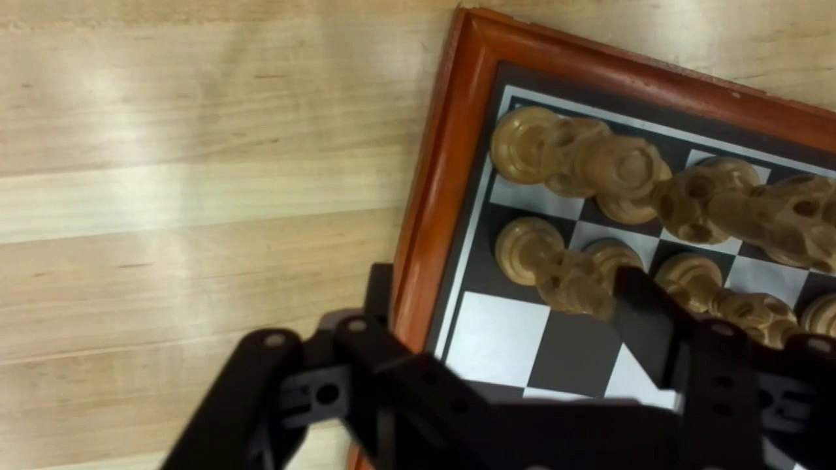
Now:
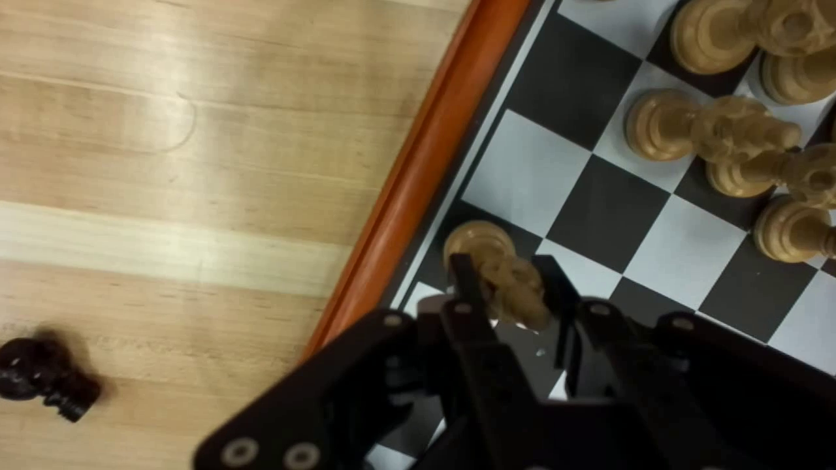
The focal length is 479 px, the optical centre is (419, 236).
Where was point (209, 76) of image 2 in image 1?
[184, 316]
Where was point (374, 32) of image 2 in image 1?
[327, 240]
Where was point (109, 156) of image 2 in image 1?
[108, 407]
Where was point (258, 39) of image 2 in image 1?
[222, 273]
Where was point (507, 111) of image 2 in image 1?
[465, 292]
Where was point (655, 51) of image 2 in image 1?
[585, 210]
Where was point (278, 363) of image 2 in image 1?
out of view
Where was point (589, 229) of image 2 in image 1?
[564, 369]
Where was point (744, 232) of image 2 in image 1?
hidden
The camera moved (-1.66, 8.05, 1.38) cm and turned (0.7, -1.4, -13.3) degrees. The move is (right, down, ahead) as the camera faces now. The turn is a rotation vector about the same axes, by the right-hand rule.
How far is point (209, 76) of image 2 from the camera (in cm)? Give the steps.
In image 1: (184, 316)
Lens distortion: small
Without the rotation = (184, 316) rotated by (-0.7, 1.4, 13.3) degrees = (185, 267)
Shift in y = 267 − 76 = 191 px
Pixels from centre = 267 − 236 = 31 px
Depth = (focal length × move down − pixels from centre × move ahead) / shift = (479 × 8.05 − 31 × 1.38) / 191 = (3855.95 − 42.78) / 191 = 3813.17 / 191 = 20.0 cm
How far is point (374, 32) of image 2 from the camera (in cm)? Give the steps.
In image 1: (327, 240)
Lens distortion: small
Without the rotation = (327, 240) rotated by (-0.7, 1.4, 13.3) degrees = (340, 226)
Shift in y = 226 − 32 = 194 px
Pixels from centre = 226 − 236 = -10 px
Depth = (focal length × move down − pixels from centre × move ahead) / shift = (479 × 8.05 − (-10) × 1.38) / 194 = (3855.95 − (-13.8)) / 194 = 3869.75 / 194 = 19.9 cm
